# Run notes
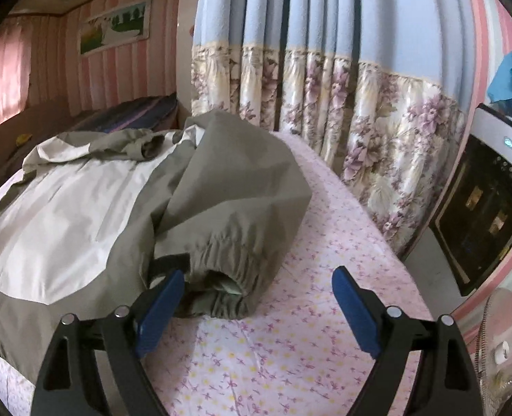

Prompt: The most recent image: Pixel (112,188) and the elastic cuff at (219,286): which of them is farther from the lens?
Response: Pixel (112,188).

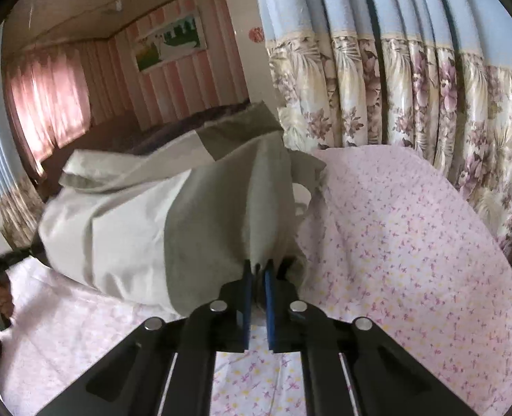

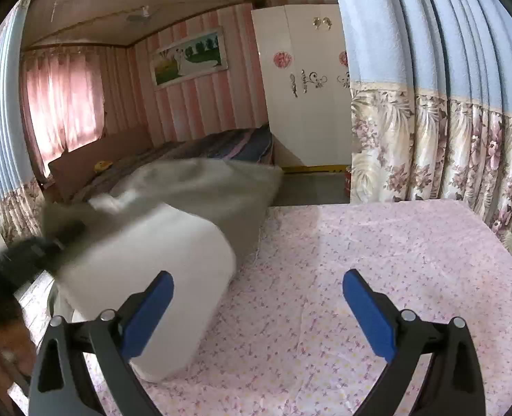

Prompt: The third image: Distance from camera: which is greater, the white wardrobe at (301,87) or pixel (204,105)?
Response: Pixel (204,105).

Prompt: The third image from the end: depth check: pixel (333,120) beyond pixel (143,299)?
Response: Yes.

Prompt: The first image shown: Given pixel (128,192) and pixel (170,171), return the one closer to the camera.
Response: Pixel (128,192).

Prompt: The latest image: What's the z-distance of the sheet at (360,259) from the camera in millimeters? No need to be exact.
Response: 262 mm.

